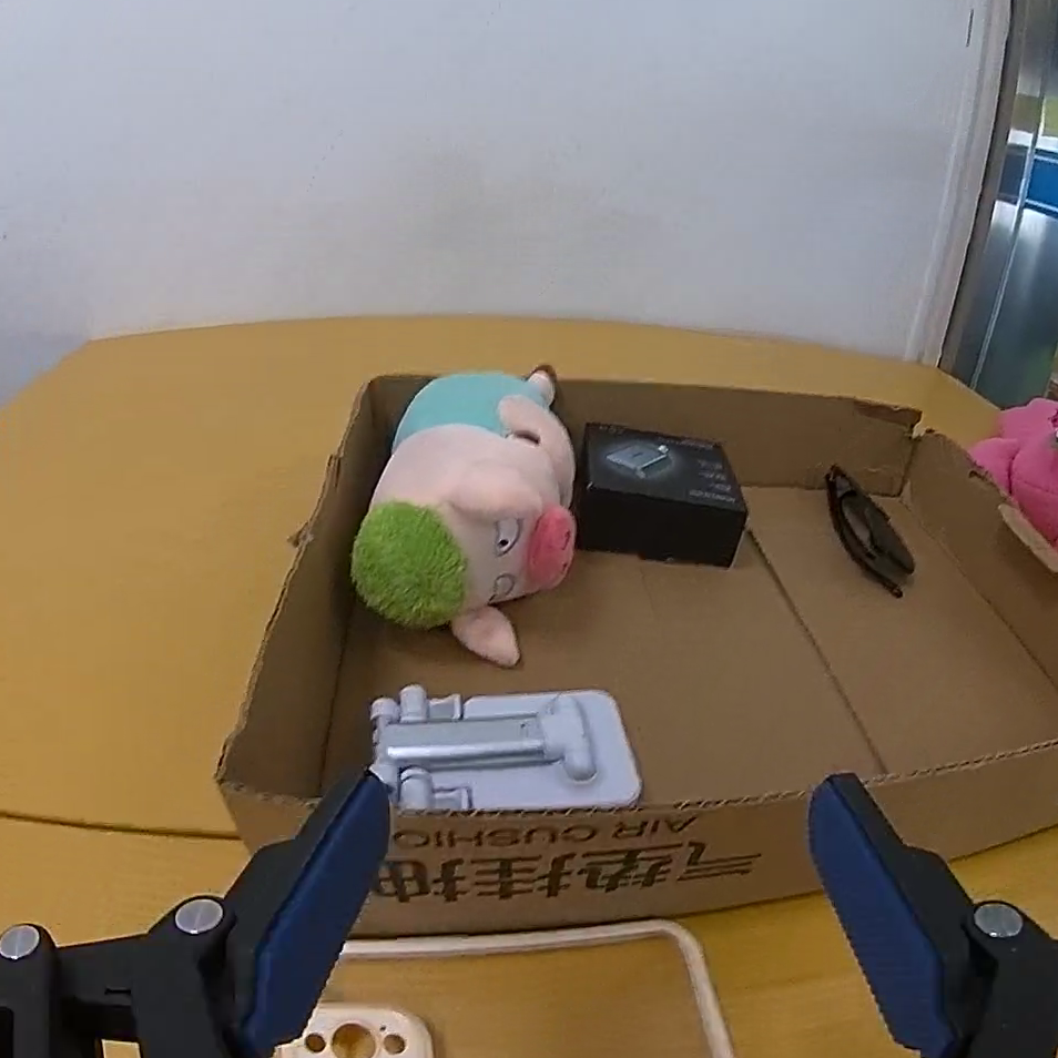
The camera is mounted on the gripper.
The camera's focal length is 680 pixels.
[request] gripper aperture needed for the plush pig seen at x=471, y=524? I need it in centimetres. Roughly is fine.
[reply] About 10 centimetres
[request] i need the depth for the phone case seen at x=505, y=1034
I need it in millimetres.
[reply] About 194 millimetres
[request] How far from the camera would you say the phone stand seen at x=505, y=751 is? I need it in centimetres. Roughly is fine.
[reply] About 26 centimetres
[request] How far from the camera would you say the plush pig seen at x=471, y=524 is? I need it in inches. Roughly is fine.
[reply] About 12 inches
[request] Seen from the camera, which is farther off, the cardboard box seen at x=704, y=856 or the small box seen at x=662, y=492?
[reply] The small box
